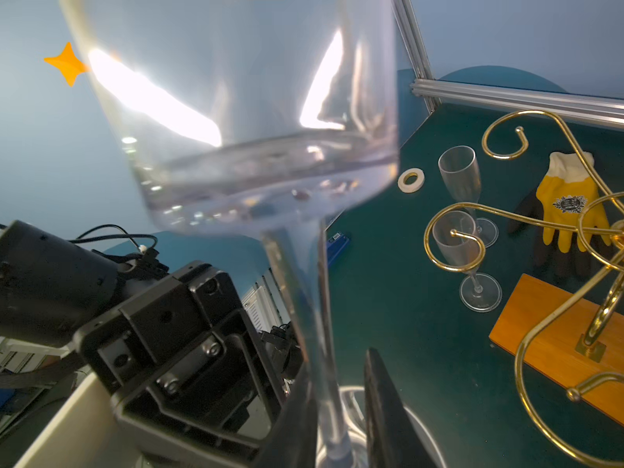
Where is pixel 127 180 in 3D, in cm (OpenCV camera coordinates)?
(-39.9, -11.2, 60.7)

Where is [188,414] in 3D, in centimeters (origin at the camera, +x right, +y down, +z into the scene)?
(-5.3, 7.4, 12.7)

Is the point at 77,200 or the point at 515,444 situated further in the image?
the point at 77,200

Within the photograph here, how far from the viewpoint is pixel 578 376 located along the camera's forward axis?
33.1 centimetres

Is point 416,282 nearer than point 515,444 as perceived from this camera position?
No

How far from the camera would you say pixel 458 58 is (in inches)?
24.56

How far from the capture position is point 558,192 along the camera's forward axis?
1.419ft

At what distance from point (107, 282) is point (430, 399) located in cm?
47.9

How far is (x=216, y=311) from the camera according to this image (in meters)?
0.151

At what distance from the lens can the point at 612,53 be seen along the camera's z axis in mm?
371

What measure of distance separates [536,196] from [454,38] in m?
0.419

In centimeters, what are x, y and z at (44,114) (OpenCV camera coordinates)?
(-48.0, -20.4, 50.7)

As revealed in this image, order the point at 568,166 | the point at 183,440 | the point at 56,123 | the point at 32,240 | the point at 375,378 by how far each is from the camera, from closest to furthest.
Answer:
the point at 375,378 < the point at 183,440 < the point at 32,240 < the point at 568,166 < the point at 56,123

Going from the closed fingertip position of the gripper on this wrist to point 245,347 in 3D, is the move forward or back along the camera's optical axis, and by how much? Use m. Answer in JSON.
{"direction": "forward", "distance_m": 0.045}

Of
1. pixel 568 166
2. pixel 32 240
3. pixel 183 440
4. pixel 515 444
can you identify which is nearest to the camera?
pixel 183 440

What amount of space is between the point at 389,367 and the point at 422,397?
0.239 feet

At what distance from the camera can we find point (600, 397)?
0.311 m

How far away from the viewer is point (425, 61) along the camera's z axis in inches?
28.01

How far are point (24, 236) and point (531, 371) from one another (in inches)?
22.18

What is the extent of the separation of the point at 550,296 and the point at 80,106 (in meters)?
0.875

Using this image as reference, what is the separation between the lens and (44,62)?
1.558 feet

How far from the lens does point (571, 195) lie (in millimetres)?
421

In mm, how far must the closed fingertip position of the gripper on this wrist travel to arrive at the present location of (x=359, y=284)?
558

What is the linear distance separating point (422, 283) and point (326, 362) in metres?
0.502

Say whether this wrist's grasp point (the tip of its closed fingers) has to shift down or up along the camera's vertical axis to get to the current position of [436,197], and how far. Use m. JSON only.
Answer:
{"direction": "up", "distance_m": 0.128}

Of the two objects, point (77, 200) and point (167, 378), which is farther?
point (77, 200)

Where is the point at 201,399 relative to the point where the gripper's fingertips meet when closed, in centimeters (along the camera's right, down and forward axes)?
(-5.8, 2.7, 3.4)
